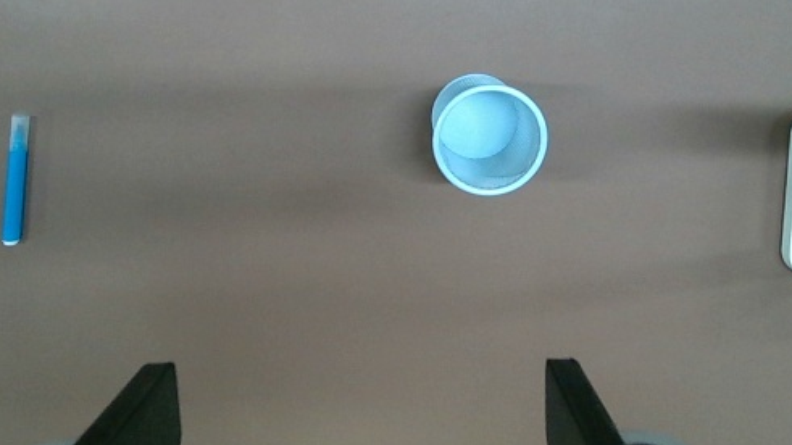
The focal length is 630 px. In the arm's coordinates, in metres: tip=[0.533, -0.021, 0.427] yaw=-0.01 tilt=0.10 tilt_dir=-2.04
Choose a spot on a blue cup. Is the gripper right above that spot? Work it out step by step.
Blue cup: at (491, 134)
Going straight down, the gripper lands at: (408, 113)
Gap right in the picture ≈ 0.077 m
Gap up in the picture ≈ -0.020 m
Picture right, in the arm's axes = (cos(yaw), sin(yaw)) = (cos(-0.01), sin(-0.01)) = (1.000, -0.010)
Picture up, in the arm's axes = (-sin(yaw), cos(yaw)) = (0.010, 1.000)
Move = gap right * picture right + gap up * picture up = 0.077 * (1.000, -0.010) + (-0.020) * (0.010, 1.000) = (0.077, -0.021) m
New position = tip + move = (0.533, -0.021) + (0.077, -0.021) = (0.610, -0.042) m
Length of the move = sqrt(0.077^2 + (-0.021)^2) = 0.080 m
Lined up (within 0.02 m)? 0.080 >= 0.02, so no
